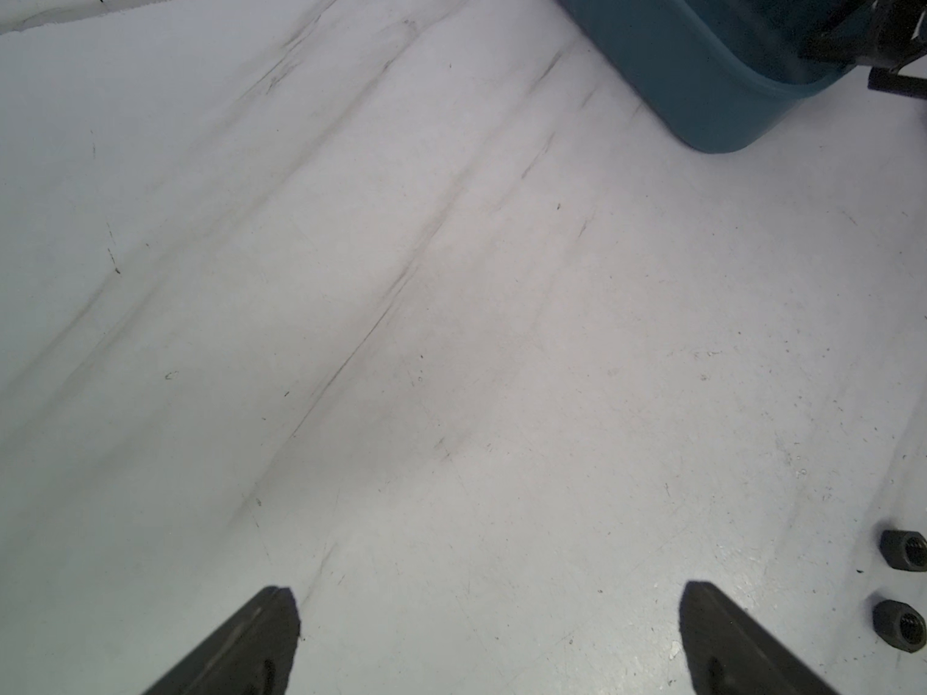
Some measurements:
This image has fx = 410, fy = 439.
- In this wrist-cam shot, is the dark teal storage box at [713, 96] on the left or the right side of the fingers?
= right
- As viewed from the wrist camera, by how much is the dark teal storage box at [713, 96] above or below the gripper's line (mm)?
= 115 up
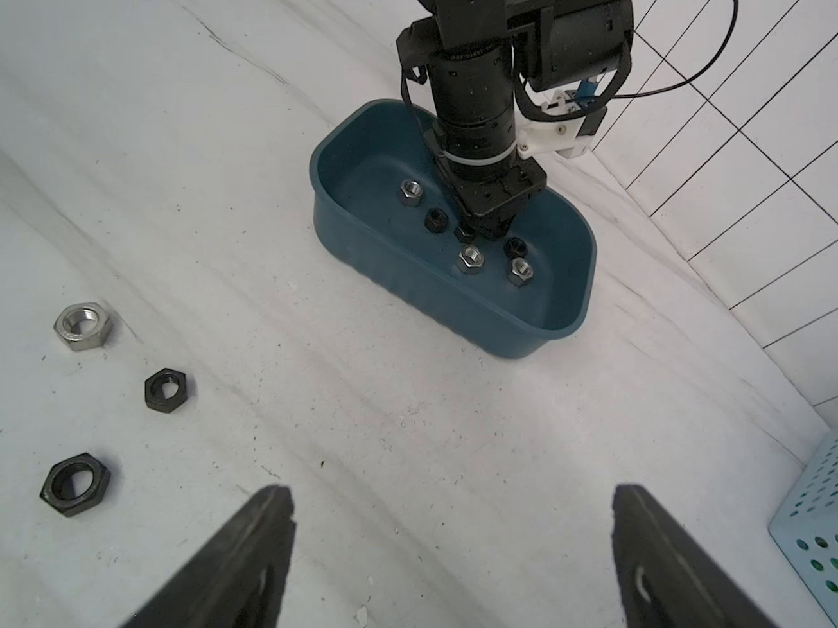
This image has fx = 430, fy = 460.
- In this wrist-cam shot, is the silver nut at [84, 327] on the left or the right side of the fingers?
= left
